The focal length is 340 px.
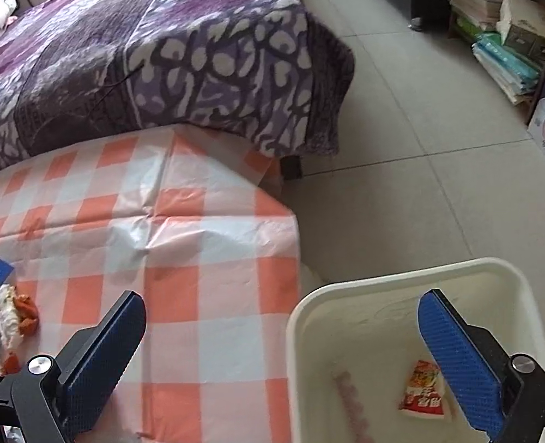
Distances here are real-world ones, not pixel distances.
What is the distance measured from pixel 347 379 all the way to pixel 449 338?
40.9cm

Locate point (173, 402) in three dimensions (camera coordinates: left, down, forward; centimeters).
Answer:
(8.4, 15.4, 24.7)

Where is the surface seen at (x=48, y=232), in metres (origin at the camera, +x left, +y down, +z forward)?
(0.288, 0.019, 0.363)

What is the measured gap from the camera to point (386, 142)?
2.320ft

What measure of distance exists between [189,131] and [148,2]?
1.207 ft

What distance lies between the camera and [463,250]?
1.768 feet

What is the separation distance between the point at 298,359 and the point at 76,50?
631mm

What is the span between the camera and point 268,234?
1.078ft

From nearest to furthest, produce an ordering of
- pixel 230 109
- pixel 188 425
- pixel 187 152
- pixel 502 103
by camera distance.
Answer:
1. pixel 188 425
2. pixel 187 152
3. pixel 230 109
4. pixel 502 103

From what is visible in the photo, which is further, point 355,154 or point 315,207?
point 355,154

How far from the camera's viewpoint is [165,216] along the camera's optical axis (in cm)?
35.8

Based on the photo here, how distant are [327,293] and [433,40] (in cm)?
105.2

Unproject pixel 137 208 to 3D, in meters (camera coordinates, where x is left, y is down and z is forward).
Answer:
(0.155, -0.014, 0.364)

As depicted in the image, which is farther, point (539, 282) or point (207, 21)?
point (539, 282)

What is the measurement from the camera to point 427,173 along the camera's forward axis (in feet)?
2.108

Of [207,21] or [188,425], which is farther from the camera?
[207,21]

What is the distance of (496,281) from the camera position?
263mm

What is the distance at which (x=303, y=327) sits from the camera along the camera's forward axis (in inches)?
10.91

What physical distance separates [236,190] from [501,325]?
0.327 m

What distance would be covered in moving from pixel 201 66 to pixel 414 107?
0.561 metres

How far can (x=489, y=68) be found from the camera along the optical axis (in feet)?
2.259

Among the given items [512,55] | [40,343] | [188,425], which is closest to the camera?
[188,425]

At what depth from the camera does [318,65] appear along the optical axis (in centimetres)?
46.8
